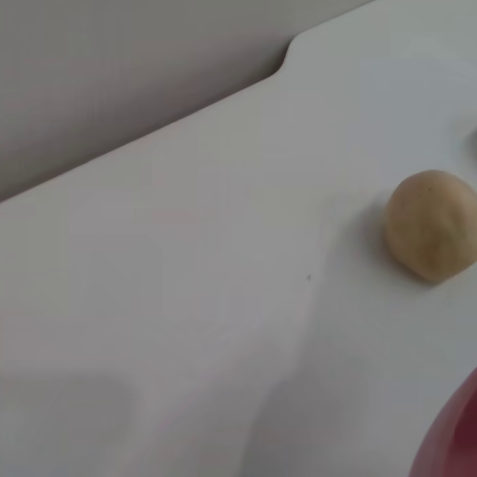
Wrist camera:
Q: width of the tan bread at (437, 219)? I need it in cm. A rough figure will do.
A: around 6 cm
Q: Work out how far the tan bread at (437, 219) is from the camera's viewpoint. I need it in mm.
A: around 350 mm
